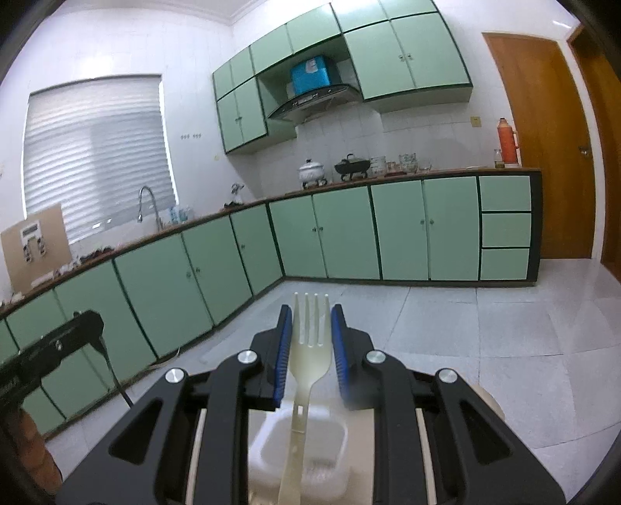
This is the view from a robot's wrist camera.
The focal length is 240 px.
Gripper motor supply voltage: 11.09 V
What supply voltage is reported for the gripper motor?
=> 11.09 V
Quick check: how far is the pale plastic fork at (311, 350) from the spot at (238, 194) in metres? Number only.
=> 2.41
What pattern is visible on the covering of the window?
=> Horizontal slats
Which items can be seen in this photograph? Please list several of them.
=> Fork, cabinets, faucet, pots, flask, window, door
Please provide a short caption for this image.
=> Gripper holding a fork in a kitchen
